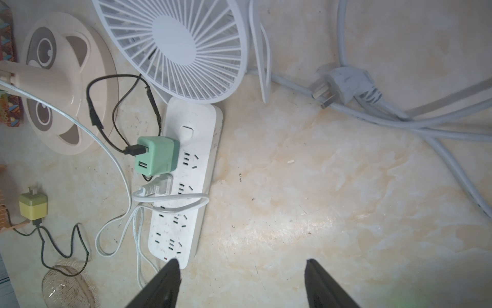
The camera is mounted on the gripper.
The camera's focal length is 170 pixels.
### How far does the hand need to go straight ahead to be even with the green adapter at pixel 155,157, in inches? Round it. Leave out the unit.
4

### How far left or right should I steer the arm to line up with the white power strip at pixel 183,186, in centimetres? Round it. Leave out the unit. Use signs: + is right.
-8

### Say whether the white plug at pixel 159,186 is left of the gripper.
Yes.

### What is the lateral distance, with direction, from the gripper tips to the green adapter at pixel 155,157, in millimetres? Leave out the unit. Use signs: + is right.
-100

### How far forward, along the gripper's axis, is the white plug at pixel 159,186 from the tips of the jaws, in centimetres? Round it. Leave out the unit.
12

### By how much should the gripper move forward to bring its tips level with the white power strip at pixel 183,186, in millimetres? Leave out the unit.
132

